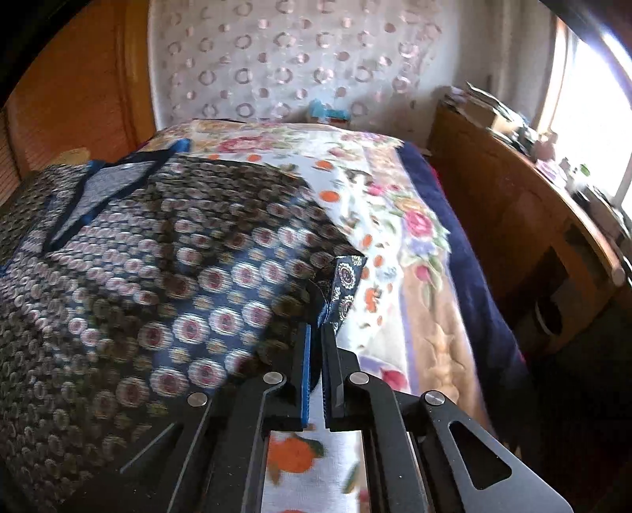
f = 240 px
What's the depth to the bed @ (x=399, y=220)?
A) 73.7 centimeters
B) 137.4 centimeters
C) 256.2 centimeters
A) 73.7 centimeters

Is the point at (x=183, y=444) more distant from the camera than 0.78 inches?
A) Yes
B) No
A) Yes

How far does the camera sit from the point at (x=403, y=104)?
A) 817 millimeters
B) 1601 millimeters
B) 1601 millimeters

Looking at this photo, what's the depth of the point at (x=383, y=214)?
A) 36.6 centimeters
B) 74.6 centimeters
B) 74.6 centimeters

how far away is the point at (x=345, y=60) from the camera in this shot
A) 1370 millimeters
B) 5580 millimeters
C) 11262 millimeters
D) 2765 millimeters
A) 1370 millimeters

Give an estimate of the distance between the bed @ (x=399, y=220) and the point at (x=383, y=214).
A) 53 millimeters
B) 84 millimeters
A) 53 millimeters

